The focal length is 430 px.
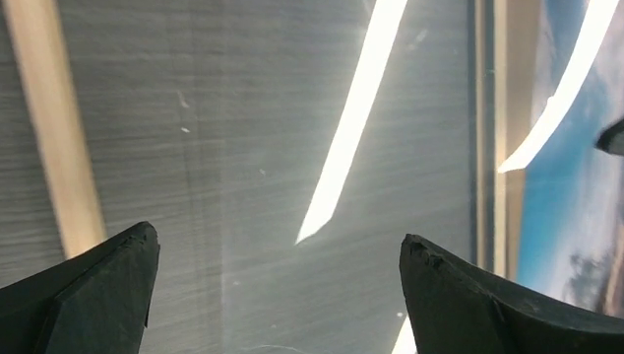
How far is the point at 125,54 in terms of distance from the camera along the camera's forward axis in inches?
8.65

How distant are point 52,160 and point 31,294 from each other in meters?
0.149

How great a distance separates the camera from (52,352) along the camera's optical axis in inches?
3.01

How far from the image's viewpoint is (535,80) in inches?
16.08

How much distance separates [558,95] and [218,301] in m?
0.378

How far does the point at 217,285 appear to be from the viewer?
0.868 feet

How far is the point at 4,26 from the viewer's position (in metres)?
0.190

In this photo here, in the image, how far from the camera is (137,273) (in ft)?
0.399

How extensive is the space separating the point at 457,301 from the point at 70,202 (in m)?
0.195

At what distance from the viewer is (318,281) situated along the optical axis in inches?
12.06

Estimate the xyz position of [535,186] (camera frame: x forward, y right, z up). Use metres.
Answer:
(0.431, 0.221, -0.010)

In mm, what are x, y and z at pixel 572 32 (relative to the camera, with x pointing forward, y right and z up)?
(428, 253, 141)

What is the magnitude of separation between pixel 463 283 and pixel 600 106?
47.7 centimetres

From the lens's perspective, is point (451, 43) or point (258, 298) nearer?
point (258, 298)

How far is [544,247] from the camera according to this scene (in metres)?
0.452

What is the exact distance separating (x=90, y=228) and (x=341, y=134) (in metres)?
0.170

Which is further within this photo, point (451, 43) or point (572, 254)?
point (572, 254)

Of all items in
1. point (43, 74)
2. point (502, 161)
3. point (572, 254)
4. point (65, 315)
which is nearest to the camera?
point (65, 315)

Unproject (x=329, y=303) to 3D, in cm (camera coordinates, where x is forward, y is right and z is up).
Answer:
(31.4, 1.2, -9.3)

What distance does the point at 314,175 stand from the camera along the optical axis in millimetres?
293

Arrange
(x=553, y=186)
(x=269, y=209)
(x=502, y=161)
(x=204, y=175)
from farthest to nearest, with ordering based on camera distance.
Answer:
(x=553, y=186)
(x=502, y=161)
(x=269, y=209)
(x=204, y=175)

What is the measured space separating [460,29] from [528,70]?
0.096 metres

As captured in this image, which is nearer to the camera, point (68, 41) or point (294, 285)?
point (68, 41)
